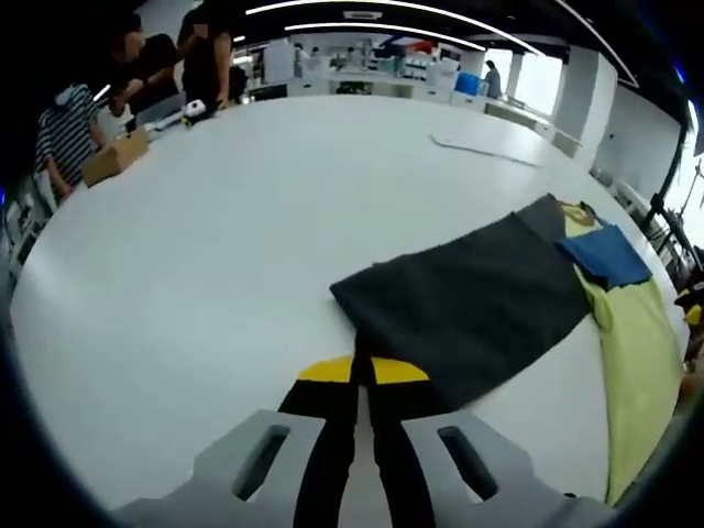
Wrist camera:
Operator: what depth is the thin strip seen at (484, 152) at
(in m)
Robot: 0.385
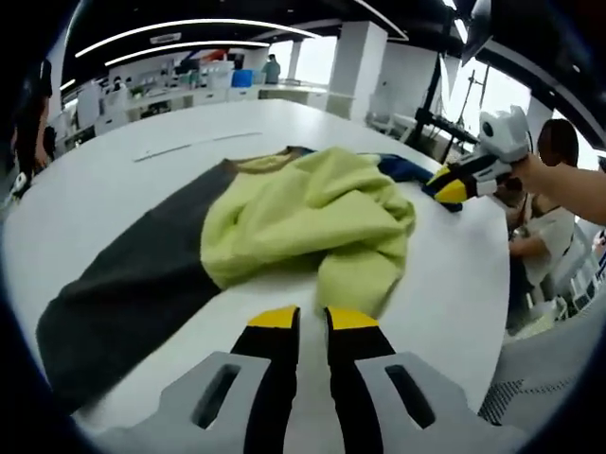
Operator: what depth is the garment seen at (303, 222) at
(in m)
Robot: 0.159
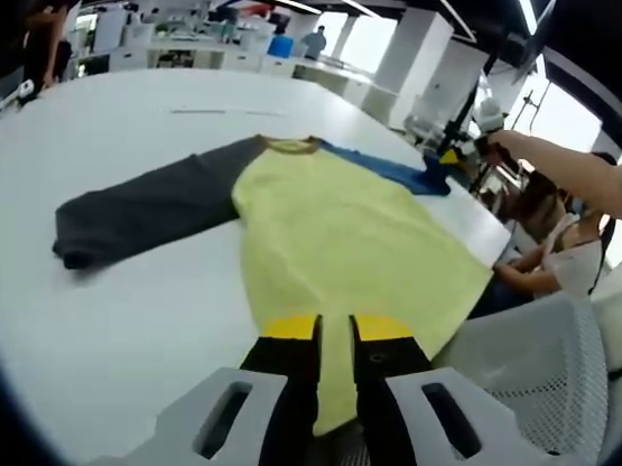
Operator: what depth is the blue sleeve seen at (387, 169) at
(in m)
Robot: 0.485
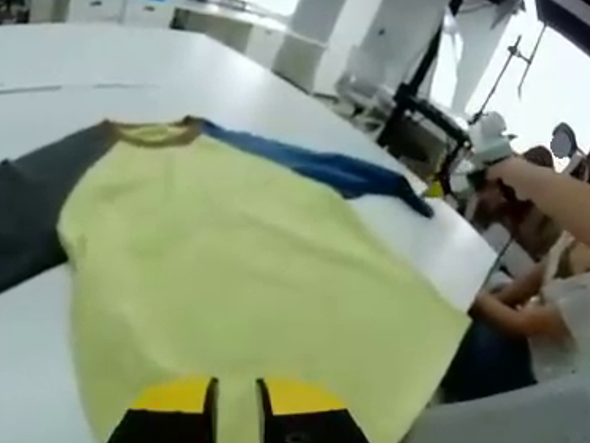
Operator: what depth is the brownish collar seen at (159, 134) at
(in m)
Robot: 0.373
